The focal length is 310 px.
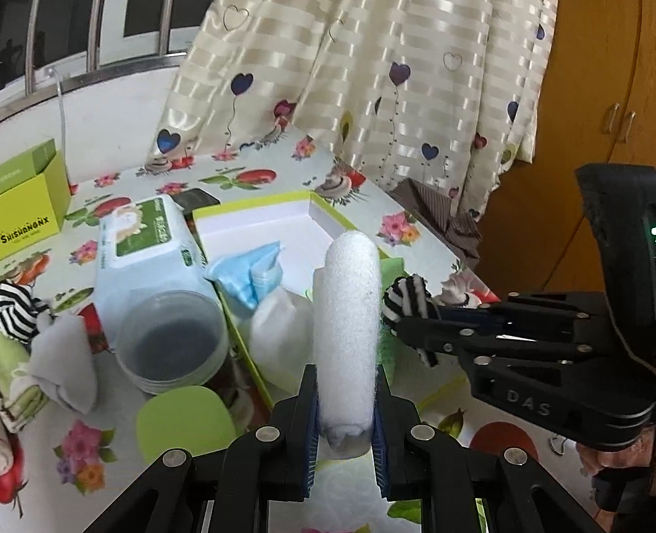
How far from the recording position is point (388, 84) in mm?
653

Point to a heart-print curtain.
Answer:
[392, 62]

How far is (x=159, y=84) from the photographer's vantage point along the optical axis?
1.400 feet

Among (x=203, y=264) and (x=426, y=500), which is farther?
(x=203, y=264)

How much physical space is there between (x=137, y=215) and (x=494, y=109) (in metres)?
0.86

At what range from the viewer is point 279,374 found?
0.551 ft

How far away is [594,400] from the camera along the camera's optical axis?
2.69 inches

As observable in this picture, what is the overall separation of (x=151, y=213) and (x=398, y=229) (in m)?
0.28

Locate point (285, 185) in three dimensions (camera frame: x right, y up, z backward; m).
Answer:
(-0.067, 0.130, -0.474)

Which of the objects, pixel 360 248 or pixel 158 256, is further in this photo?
pixel 158 256

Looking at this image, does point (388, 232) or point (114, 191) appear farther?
point (114, 191)

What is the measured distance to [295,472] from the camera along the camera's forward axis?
0.06 metres

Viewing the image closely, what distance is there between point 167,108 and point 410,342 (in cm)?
55.9

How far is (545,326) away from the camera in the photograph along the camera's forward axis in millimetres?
142

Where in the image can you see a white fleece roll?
(345, 321)

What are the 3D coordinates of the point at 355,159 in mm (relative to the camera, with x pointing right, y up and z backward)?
(58, 239, -654)

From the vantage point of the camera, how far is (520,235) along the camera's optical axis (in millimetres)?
846

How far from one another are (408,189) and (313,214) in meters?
0.40

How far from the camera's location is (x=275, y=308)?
17.8cm
